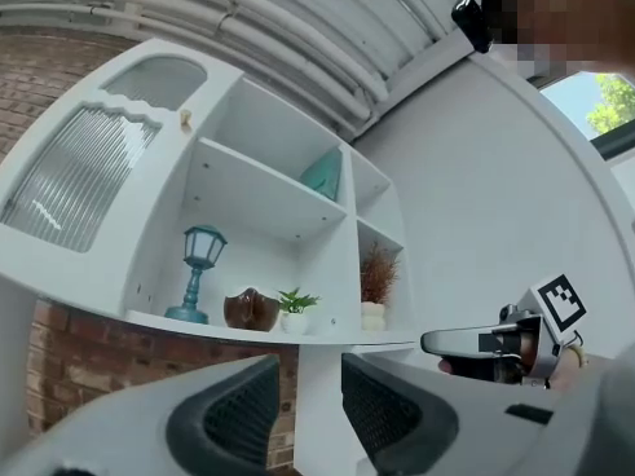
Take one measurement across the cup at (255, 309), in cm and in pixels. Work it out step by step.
Real size ≈ 9.4 cm
Edge pixels: (223, 305), (279, 312)
Size in pixels = sqrt((279 - 223)^2 + (312 - 305)^2) = 56 px
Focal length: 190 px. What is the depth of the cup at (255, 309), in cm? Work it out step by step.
Depth = focal length * real size / size in pixels = 190 * 9.4 / 56 = 31.9 cm
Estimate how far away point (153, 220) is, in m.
0.227
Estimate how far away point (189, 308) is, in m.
0.294
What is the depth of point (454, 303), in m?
0.647
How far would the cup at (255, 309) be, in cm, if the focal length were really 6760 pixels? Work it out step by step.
Depth = focal length * real size / size in pixels = 6760 * 9.4 / 56 = 1134.7 cm
